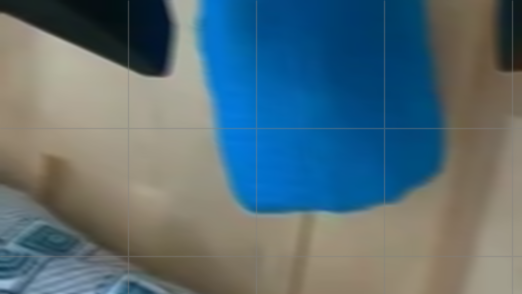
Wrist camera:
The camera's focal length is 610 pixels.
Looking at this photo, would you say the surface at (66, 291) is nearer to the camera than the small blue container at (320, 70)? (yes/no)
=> No.
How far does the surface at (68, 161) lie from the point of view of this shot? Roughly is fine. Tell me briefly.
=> That's 20cm.
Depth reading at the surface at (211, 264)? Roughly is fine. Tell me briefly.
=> Roughly 18cm from the viewpoint.
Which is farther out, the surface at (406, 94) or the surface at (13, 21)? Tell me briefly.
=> It's the surface at (13, 21).
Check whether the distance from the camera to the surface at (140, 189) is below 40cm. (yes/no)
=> Yes.
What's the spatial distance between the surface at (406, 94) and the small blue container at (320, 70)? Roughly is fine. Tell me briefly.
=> Straight line: 2cm.
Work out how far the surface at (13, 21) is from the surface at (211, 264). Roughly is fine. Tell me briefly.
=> Around 10cm.
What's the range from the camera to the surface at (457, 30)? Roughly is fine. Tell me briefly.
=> Its depth is about 15cm.
